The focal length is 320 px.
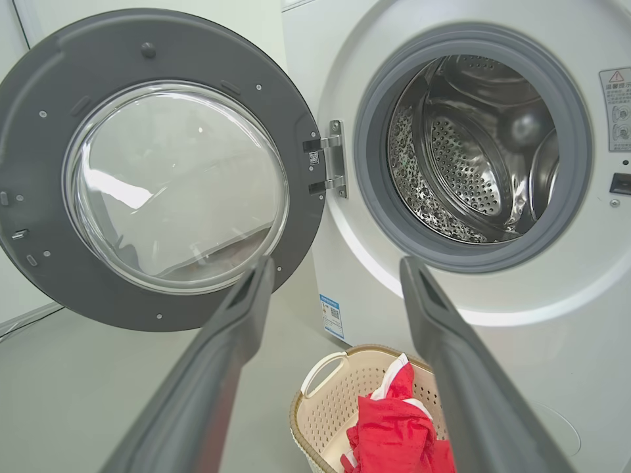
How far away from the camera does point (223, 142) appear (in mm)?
426

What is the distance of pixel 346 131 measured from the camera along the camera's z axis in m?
0.53

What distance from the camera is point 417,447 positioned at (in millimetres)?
418

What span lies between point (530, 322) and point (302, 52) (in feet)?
1.69

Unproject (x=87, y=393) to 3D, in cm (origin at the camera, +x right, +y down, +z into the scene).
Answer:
(-51.4, 35.6, 72.1)

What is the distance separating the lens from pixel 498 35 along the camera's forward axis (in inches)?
12.90

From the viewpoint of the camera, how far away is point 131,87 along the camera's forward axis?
380 millimetres

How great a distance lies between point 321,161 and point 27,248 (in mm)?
409

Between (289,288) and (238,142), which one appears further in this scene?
(289,288)

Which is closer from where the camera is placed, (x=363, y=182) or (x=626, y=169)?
(x=626, y=169)

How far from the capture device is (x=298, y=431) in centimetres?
43.1

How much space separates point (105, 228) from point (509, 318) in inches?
21.26

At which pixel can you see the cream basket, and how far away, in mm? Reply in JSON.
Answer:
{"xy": [324, 401], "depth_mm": 531}

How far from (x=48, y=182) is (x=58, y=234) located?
0.06 meters

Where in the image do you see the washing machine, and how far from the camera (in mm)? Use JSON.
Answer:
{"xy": [627, 295], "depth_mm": 318}

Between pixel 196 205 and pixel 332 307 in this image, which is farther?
pixel 332 307

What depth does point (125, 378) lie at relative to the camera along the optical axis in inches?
29.72

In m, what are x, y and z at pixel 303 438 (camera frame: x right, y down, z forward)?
(-0.015, 0.268, 0.424)

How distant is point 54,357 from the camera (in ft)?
2.78
